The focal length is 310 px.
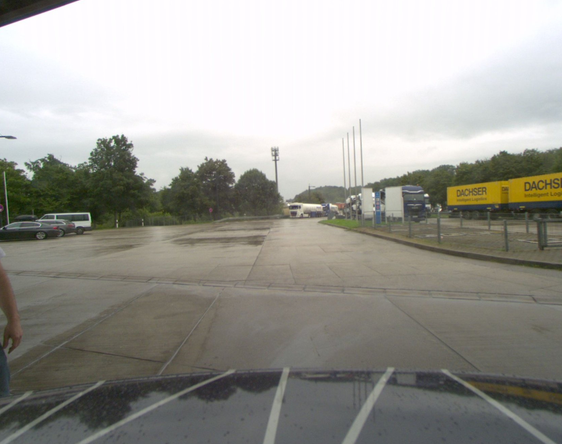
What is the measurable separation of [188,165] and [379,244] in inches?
1890

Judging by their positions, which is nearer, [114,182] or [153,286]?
[153,286]

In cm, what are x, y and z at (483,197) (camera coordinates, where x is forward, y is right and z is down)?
(3201, 2128, -259)

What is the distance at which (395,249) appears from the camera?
1228cm

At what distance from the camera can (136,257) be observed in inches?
470

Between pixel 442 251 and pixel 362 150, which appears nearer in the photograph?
pixel 442 251

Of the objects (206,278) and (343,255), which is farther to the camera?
(343,255)

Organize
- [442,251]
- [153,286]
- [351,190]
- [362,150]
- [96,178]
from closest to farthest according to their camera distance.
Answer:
[153,286]
[442,251]
[362,150]
[351,190]
[96,178]

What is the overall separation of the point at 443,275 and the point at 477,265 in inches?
73.3

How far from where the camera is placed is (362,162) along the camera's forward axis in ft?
94.4

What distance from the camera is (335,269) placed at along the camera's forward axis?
8.45m

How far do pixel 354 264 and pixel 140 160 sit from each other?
4488 cm

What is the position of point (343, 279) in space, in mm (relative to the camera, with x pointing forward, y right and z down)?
(7305, 1471, 1352)

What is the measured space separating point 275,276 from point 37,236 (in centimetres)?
2295

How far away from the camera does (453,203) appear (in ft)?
120

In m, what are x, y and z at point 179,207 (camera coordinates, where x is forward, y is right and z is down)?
(55.70, -18.32, -2.62)

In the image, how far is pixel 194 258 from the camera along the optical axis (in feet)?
37.2

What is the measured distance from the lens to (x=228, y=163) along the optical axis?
6365 cm

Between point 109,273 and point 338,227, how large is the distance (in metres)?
20.6

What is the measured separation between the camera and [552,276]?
6952mm

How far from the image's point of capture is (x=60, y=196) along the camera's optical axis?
3913cm

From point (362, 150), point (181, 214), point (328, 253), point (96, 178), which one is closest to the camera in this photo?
point (328, 253)

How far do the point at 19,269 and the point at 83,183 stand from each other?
3641 cm
